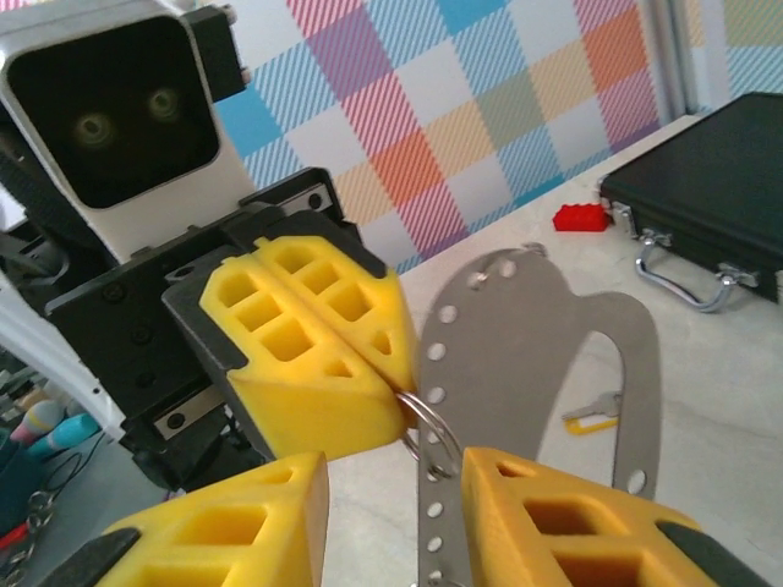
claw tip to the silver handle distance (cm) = 42.1
